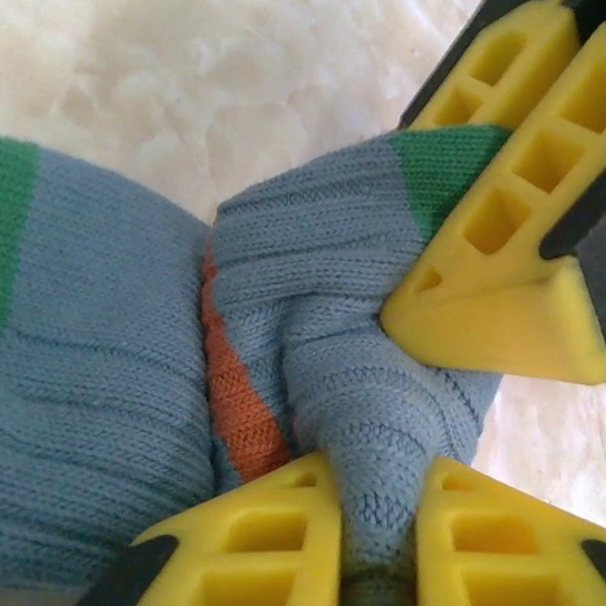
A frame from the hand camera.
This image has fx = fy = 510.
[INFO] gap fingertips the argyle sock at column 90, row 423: 0.050 m.
